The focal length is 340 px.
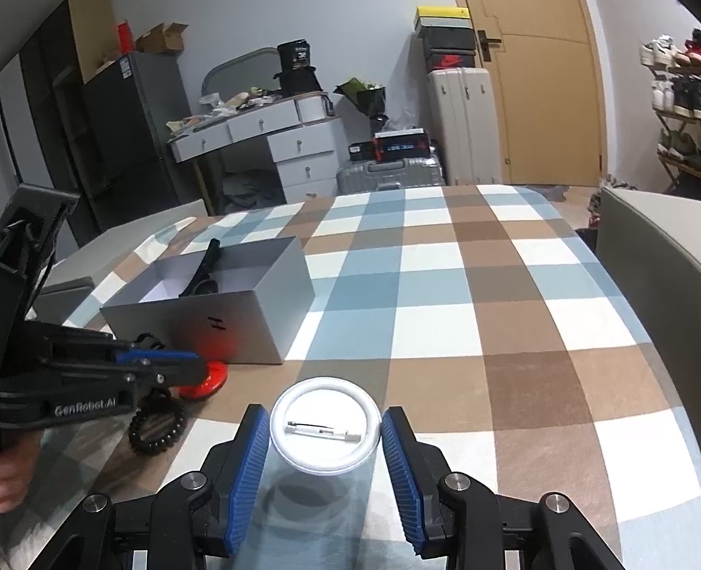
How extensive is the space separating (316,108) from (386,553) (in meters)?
1.831

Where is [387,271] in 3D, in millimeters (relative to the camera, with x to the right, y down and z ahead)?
(37, -14, 344)

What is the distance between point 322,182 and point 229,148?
33.82 inches

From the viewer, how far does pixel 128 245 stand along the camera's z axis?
55.3cm

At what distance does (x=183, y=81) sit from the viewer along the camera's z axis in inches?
75.81

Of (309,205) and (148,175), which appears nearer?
(309,205)

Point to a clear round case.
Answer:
(325, 433)

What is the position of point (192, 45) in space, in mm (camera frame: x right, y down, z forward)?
(-1039, -1721, 1780)

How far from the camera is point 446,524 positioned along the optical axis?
6.2cm

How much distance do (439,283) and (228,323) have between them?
18.4cm

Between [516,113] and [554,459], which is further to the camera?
[516,113]

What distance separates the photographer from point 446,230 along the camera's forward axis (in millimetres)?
411

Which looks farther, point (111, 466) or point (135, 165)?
point (135, 165)

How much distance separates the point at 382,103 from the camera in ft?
5.752

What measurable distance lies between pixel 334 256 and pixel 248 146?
6.680ft

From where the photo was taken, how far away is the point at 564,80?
157.3 cm

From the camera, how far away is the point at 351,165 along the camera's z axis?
1511 millimetres

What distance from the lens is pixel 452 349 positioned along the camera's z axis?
8.95 inches
